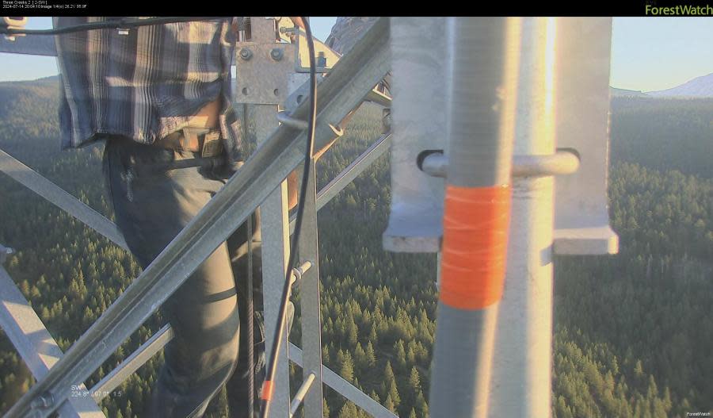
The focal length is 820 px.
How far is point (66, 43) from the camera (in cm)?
194.6
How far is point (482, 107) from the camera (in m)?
1.106
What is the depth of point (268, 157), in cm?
164.4
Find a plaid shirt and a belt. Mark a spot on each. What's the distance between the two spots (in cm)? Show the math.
Plaid shirt: at (144, 80), depth ≈ 201.0 cm
Belt: at (193, 141), depth ≈ 210.1 cm
Difference in the image plane ≈ 17.6 cm
Depth difference = 210.1 - 201.0 = 9.1 cm
Total distance = √(difference in the image plane² + depth difference²) = √(17.6² + 9.1²) = 19.8 cm
